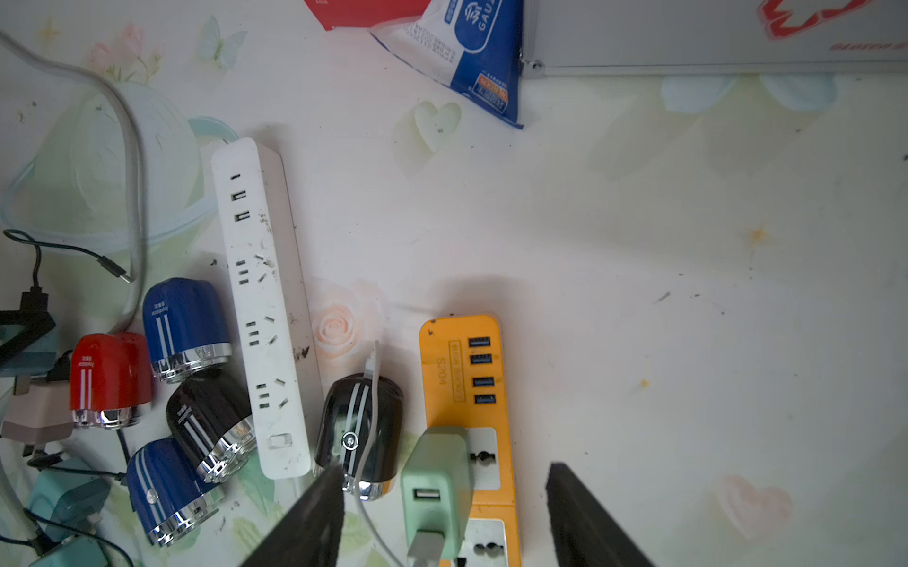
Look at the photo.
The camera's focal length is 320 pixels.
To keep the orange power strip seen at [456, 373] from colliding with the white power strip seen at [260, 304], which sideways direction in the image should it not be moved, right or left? left
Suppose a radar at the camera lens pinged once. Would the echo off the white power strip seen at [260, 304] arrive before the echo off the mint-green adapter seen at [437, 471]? no
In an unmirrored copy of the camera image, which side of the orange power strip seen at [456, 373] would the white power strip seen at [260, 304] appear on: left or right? left
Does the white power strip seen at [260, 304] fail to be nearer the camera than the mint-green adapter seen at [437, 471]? yes
